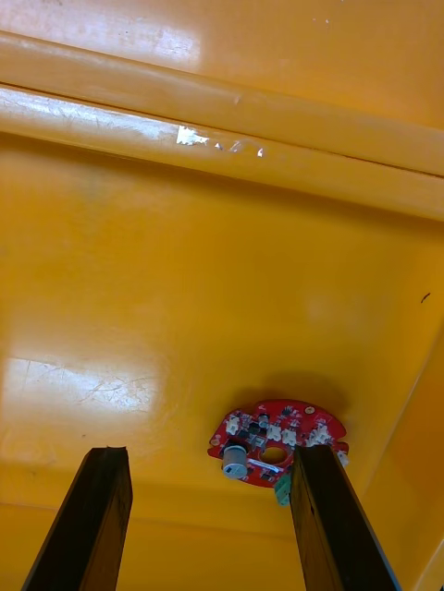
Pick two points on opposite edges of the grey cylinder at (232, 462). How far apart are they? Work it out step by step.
Actual size ≈ 1.5 cm
Edges: (223, 462), (246, 462)
Size in pixels = 246 − 223 = 23 px
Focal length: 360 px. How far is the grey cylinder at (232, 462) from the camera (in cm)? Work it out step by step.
Depth = focal length × actual size / size in pixels = 360 × 1.5 / 23 = 23.5 cm
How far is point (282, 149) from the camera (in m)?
0.130
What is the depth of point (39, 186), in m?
0.194
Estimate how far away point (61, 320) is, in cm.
22.2
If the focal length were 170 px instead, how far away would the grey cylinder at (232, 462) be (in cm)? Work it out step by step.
Depth = focal length × actual size / size in pixels = 170 × 1.5 / 23 = 11.1 cm
